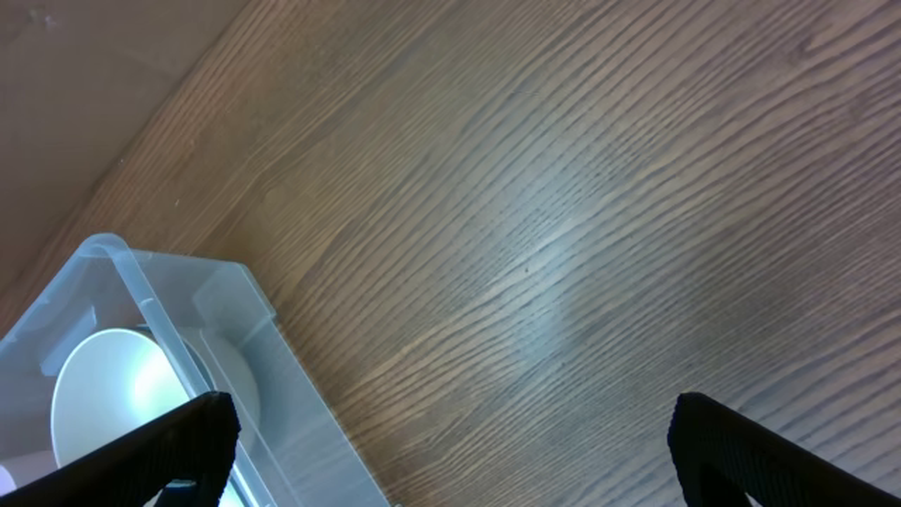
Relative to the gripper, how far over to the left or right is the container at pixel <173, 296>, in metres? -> 0.213 left
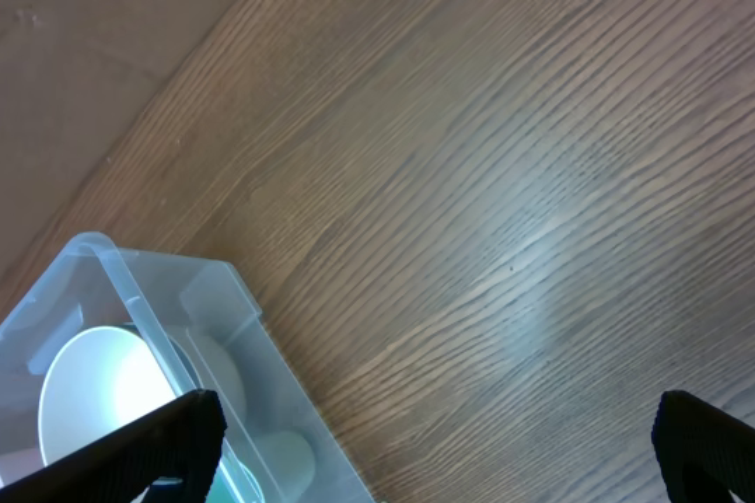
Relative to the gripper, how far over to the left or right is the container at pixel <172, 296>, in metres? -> 0.214 left
